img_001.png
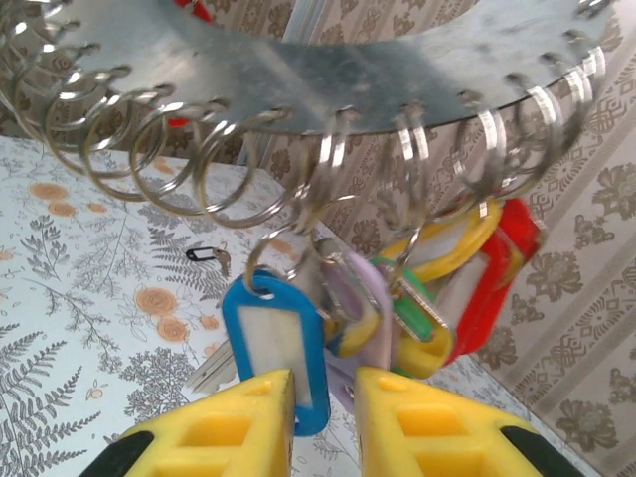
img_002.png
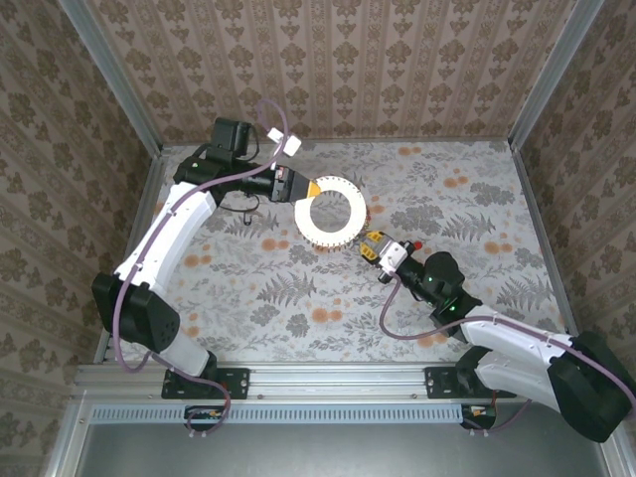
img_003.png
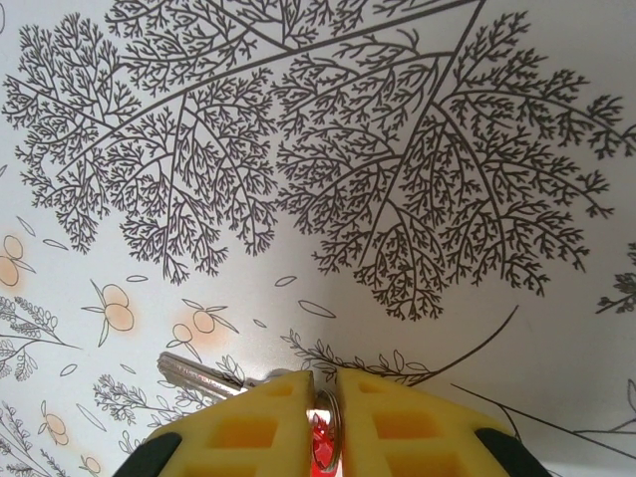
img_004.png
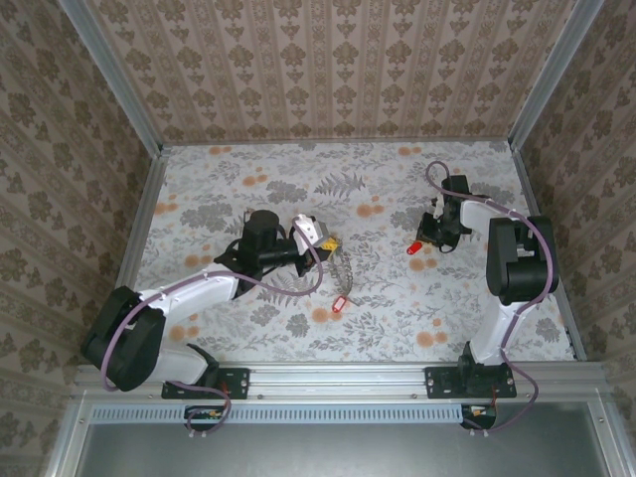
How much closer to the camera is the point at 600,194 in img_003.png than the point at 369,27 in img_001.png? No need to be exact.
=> 65 cm
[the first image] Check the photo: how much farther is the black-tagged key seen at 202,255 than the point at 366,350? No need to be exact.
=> around 40 cm
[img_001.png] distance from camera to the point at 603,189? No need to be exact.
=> around 48 cm
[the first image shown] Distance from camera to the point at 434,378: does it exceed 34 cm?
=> yes
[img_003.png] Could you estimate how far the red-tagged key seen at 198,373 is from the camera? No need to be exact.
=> around 11 cm
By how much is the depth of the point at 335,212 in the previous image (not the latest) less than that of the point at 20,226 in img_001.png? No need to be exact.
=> 32 cm
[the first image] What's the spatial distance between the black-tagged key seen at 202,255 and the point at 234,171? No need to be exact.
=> around 33 cm
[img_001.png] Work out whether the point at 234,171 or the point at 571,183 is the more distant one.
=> the point at 234,171
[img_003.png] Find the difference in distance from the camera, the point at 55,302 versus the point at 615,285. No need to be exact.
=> around 6 cm
